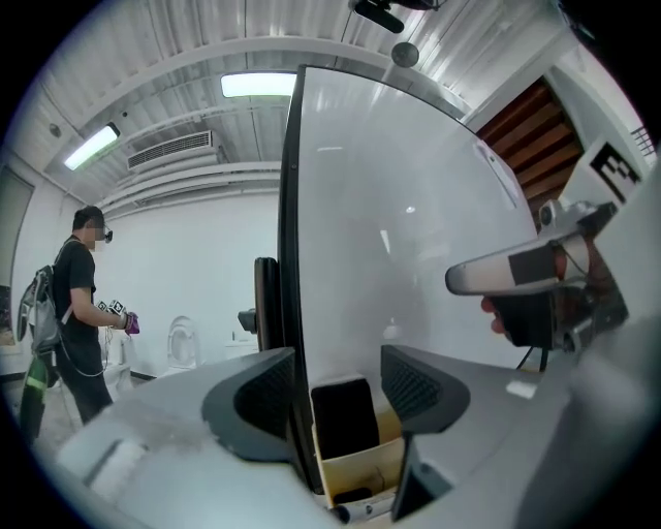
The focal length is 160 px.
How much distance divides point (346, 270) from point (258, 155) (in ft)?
7.666

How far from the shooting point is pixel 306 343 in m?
0.132

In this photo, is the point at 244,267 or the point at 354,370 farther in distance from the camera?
the point at 244,267

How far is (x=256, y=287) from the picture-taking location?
0.124m

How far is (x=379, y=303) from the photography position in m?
0.163

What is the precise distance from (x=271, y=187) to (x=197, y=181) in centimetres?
94.7

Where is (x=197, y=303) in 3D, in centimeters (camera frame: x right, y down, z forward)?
(-162.7, 44.1, 148.6)

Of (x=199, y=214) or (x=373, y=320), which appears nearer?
(x=373, y=320)

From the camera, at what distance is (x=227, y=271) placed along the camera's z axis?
64.64 inches

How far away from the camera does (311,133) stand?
0.181m

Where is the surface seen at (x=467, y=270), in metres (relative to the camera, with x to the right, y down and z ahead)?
(0.097, 0.003, 0.093)

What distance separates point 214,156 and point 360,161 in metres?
2.078

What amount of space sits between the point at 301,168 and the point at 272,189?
2056 millimetres

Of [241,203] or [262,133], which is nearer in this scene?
[262,133]

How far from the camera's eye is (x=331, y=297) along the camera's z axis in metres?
0.149

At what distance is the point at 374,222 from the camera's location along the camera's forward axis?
180 mm

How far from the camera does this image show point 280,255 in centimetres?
14.0
